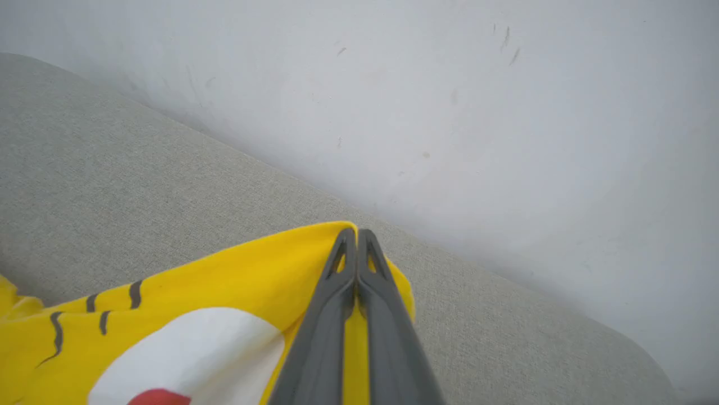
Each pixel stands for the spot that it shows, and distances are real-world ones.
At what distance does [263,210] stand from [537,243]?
1.402ft

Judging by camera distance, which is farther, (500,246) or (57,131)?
(500,246)

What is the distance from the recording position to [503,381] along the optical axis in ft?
0.844

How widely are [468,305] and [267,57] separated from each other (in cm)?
39.6

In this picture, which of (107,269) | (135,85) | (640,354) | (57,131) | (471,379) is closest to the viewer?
(107,269)

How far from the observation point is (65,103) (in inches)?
12.61

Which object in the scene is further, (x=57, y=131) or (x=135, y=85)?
(x=135, y=85)

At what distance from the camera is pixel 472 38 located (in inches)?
10.92

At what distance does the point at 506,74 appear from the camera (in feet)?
0.955

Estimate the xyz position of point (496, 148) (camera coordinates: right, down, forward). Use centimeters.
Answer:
(18.0, -6.9, 35.5)

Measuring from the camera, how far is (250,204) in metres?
0.300

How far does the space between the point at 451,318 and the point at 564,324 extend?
16.9 cm

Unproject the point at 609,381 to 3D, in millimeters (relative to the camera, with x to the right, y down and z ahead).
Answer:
(288, 205, 300)

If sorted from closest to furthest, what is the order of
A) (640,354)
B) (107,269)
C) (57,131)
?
1. (107,269)
2. (57,131)
3. (640,354)

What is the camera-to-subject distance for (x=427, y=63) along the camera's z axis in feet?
1.014

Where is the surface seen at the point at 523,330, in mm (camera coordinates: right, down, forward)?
(186, 144, 305)

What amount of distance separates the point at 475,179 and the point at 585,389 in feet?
0.888

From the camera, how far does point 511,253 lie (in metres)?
0.481

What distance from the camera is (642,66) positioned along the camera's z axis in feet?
0.801

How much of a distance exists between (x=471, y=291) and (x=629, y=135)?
244 mm

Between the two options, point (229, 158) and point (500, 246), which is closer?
point (229, 158)

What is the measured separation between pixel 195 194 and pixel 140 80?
0.347 m

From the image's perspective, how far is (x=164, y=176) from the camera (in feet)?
0.947
